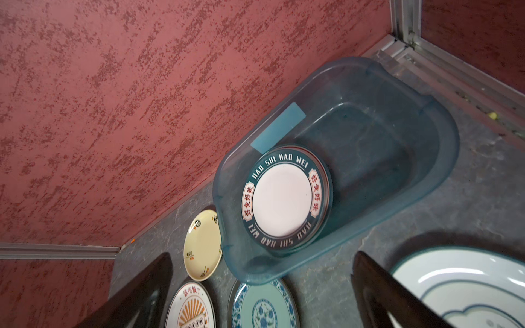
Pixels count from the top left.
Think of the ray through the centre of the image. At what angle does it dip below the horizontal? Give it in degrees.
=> 48 deg
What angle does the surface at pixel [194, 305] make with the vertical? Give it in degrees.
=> 90 deg
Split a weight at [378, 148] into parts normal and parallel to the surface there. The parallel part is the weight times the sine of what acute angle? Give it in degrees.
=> 1 deg
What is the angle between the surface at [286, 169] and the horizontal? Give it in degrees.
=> 7 deg
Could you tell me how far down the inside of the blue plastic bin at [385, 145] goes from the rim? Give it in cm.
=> 8.5cm
